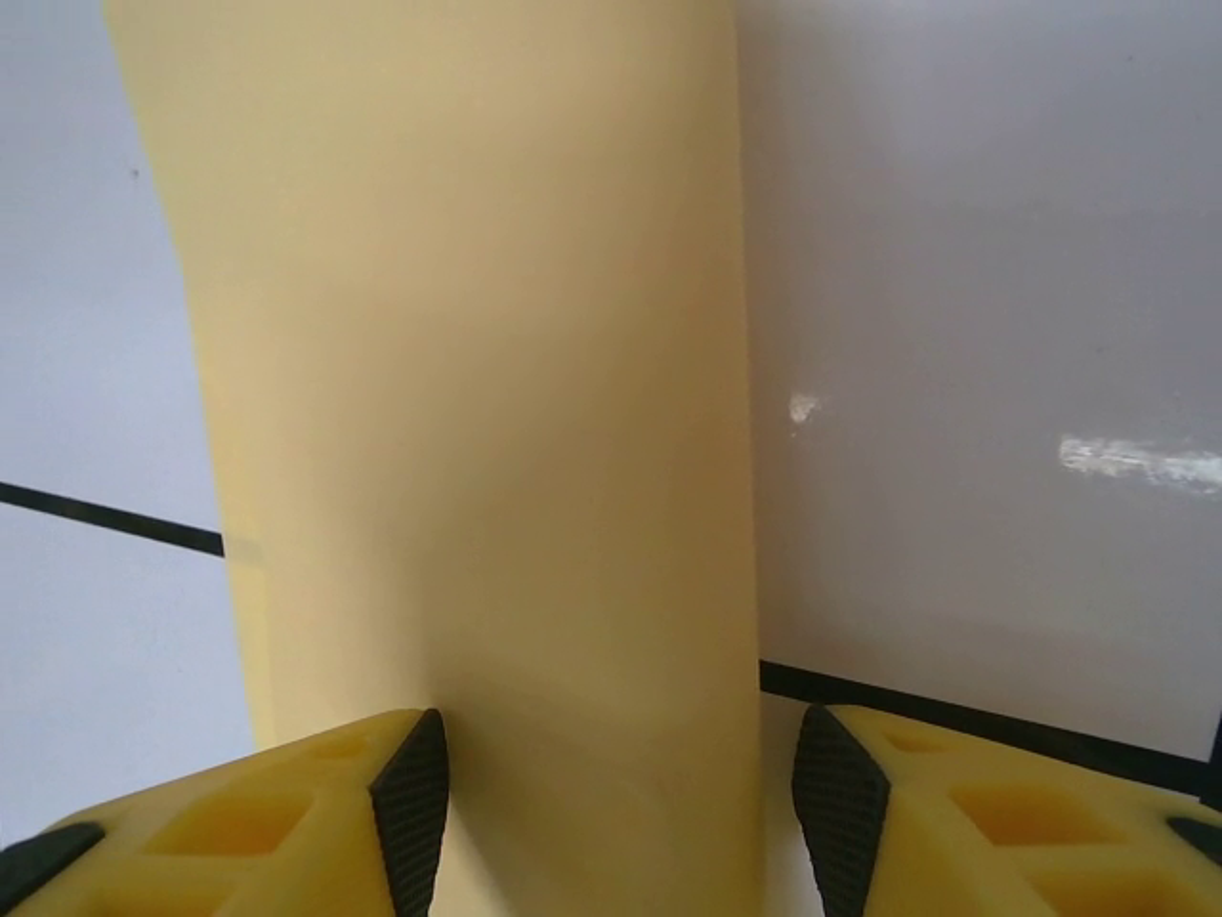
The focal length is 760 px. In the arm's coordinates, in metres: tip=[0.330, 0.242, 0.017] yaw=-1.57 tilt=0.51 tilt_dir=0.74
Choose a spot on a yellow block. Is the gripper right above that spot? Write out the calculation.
Yellow block: at (455, 214)
Where the gripper would land: (627, 745)
Gap right in the picture ~ -0.018 m
Gap up in the picture ~ 0.065 m
Picture right, in the arm's axes = (cos(yaw), sin(yaw)) = (cos(-1.57), sin(-1.57)) = (0.001, -1.000)
Picture up, in the arm's axes = (-sin(yaw), cos(yaw)) = (1.000, 0.001)
Move = gap right * picture right + gap up * picture up = -0.018 * (0.001, -1.000) + 0.065 * (1.000, 0.001) = (0.065, 0.018) m
Goal = tip + move = (0.330, 0.242) + (0.065, 0.018) = (0.395, 0.260) m
Length of the move = sqrt(0.065**2 + 0.018**2) = 0.067 m
Lined up (within 0.02 m)? 0.067 >= 0.02, so no
